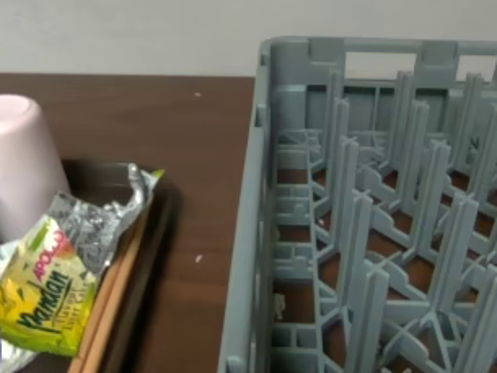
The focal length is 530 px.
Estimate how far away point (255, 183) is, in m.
0.26
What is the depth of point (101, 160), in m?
0.46
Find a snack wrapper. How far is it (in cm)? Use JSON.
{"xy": [44, 290], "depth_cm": 29.9}
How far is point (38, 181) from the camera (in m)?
0.35
